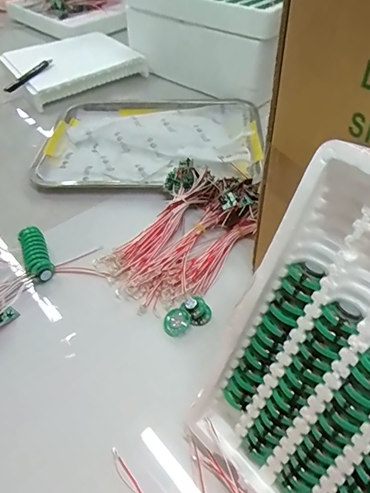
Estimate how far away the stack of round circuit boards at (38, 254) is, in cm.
47.1
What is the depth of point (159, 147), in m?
0.626
